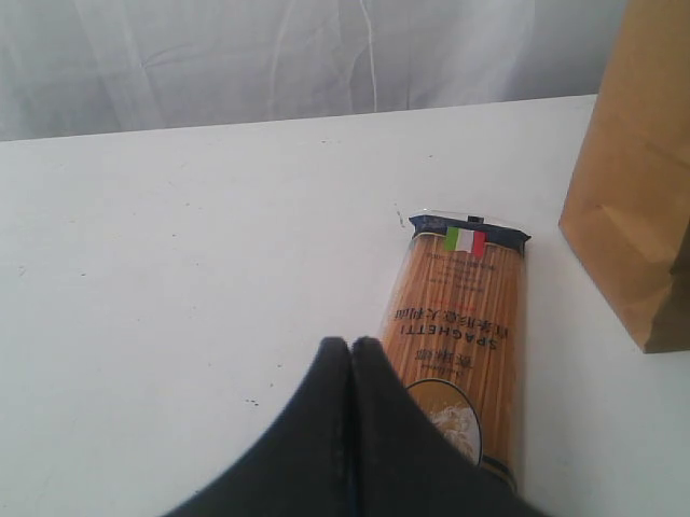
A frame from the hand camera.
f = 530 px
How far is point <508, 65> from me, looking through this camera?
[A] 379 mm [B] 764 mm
B

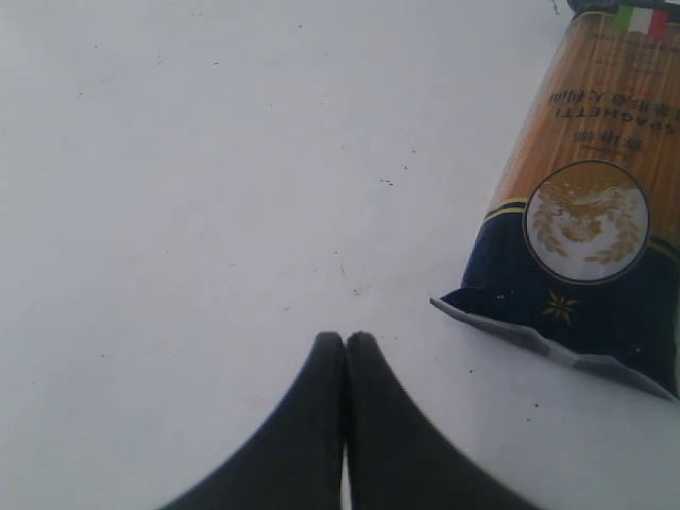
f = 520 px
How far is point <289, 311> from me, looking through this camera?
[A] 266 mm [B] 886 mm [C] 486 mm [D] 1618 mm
A

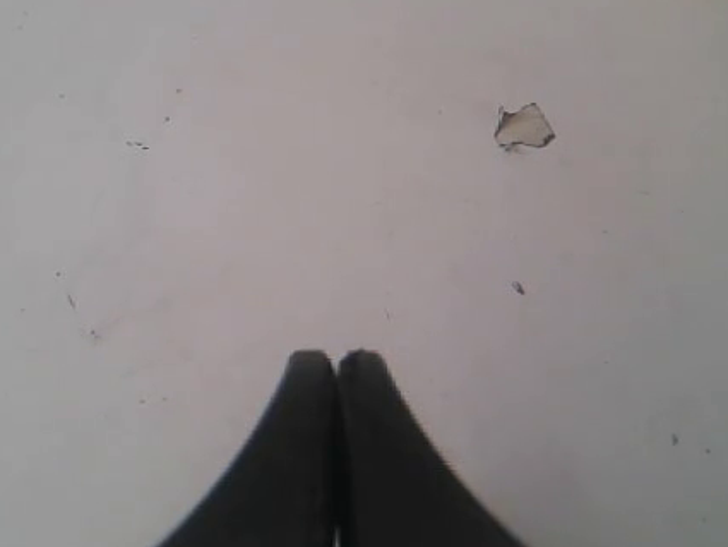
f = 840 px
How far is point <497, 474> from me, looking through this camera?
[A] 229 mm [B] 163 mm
A

